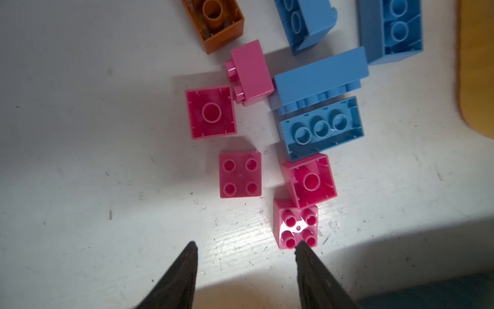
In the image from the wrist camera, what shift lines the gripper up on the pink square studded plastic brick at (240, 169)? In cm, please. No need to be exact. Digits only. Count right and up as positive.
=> (0, 2)
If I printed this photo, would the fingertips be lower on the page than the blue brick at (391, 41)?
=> yes
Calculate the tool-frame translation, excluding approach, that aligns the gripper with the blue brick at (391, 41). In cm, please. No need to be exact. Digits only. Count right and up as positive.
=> (11, 10)
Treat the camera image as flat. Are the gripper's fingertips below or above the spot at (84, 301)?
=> above
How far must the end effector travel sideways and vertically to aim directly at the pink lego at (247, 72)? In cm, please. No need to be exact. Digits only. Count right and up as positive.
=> (0, 8)
